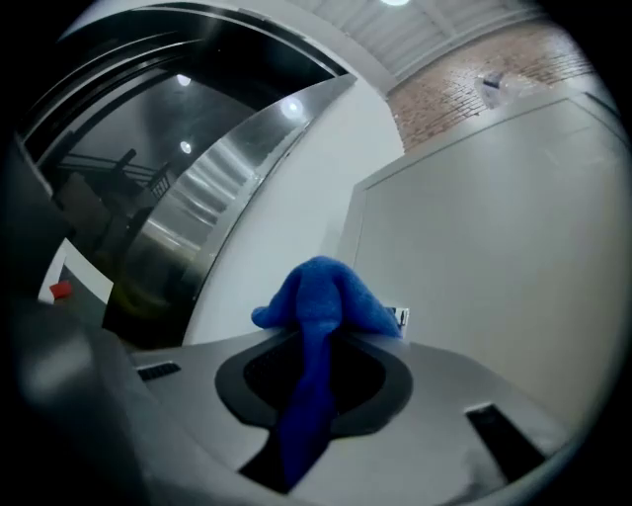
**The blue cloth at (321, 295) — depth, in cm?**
From where the picture was taken, the blue cloth at (321, 295) is about 9.2 cm away.

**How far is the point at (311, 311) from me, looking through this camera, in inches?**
Relative to the camera, the point at (311, 311) sits at a depth of 3.6 in.

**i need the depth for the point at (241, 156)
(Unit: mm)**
Measured from the camera, the point at (241, 156) is 144 mm away.

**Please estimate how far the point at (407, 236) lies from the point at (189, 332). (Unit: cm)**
The real-world distance between the point at (407, 236) and the point at (189, 332) is approximately 19.8 cm.

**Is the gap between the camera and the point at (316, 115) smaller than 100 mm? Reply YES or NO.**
NO.

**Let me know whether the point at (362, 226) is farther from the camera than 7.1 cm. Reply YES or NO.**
YES.

